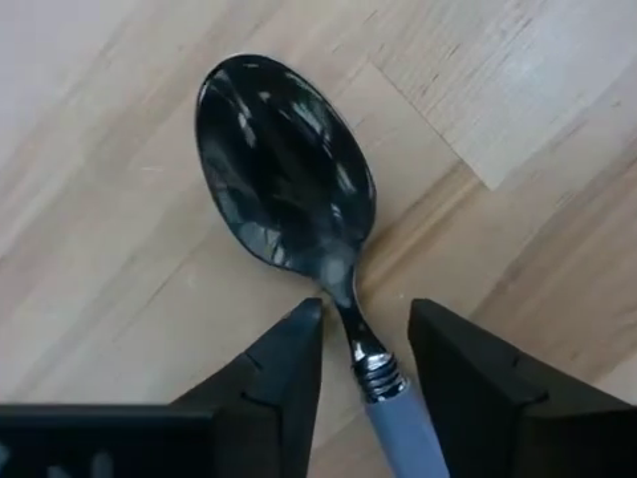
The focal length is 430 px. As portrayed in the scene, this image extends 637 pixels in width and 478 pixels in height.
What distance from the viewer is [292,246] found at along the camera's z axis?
0.292ft

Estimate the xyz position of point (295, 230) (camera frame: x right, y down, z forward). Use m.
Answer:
(-0.005, -0.002, 0.088)

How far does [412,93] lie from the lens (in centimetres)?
8.6

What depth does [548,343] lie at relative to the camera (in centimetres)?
9.4

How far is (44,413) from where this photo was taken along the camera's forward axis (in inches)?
1.37

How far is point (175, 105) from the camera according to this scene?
91 millimetres

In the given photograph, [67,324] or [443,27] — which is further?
[67,324]

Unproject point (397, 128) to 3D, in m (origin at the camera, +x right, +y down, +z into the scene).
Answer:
(0.016, -0.023, 0.088)

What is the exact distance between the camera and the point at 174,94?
9.0cm

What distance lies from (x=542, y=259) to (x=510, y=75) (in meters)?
0.039

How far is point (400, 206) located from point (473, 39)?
36 millimetres

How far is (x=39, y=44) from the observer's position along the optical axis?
0.296 ft

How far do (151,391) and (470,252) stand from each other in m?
0.082

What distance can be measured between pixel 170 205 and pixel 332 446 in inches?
2.72

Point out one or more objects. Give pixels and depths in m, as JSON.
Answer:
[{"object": "purple spoon", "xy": [293, 186], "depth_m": 0.086}]

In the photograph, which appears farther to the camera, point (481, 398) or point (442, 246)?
point (442, 246)

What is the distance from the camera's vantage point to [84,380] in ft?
0.350

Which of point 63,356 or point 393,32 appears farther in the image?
point 63,356
